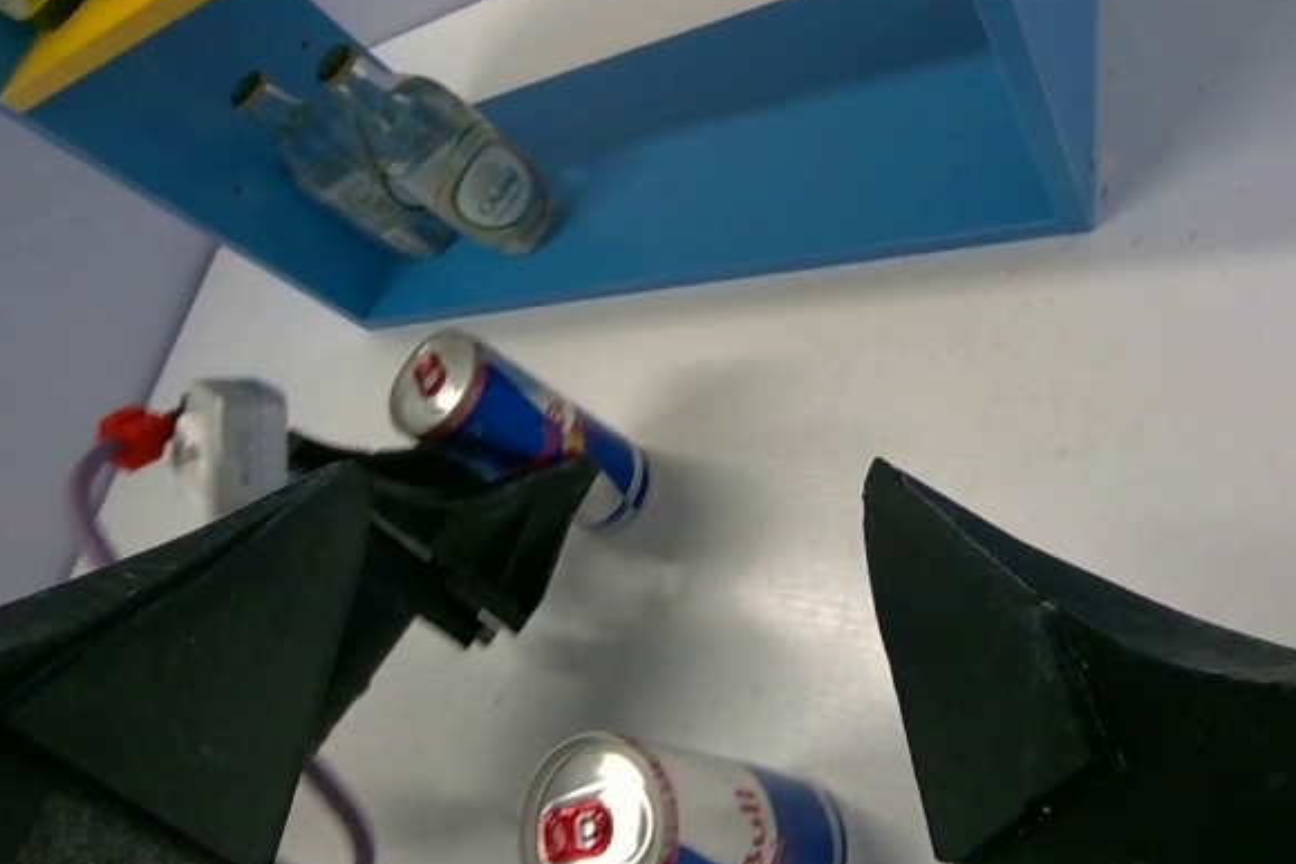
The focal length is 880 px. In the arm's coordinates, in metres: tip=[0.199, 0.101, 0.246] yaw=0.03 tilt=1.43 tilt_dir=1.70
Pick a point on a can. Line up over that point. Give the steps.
Can: pixel (636, 827)
Spot straight below the gripper: (1009, 696)
Gap right in the image ≈ -0.076 m
Gap up in the image ≈ -0.046 m
Image right, in the arm's axes = (cos(yaw), sin(yaw)) = (cos(0.03), sin(0.03)) = (1.000, 0.030)
Image up, in the arm's axes = (-sin(yaw), cos(yaw)) = (-0.030, 1.000)
Move = gap right × image right + gap up × image up = -0.076 × (1.000, 0.030) + (-0.046) × (-0.030, 1.000) = (-0.075, -0.048) m
Goal = tip + move = (0.199, 0.101) + (-0.075, -0.048) = (0.124, 0.053) m
Length of the move = √((-0.075)² + (-0.048)²) = 0.089 m
Already lined up (within 0.02 m)? 0.089 ≥ 0.02, so no
